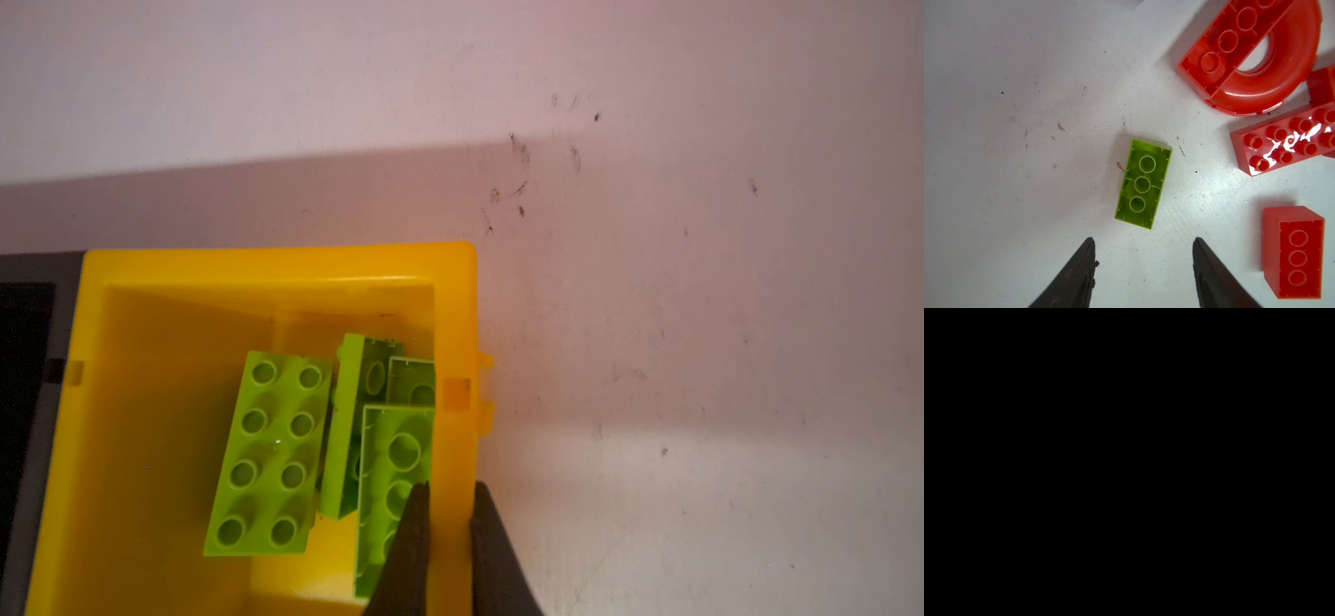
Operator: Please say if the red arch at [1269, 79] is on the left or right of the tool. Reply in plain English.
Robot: In this image, the red arch at [1269, 79] sits on the gripper's right.
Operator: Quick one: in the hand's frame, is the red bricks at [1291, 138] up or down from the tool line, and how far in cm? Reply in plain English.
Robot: In the wrist camera image, the vertical offset of the red bricks at [1291, 138] from the gripper's pointing line is 4.1 centimeters up.
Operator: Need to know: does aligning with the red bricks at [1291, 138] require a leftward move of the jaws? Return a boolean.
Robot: False
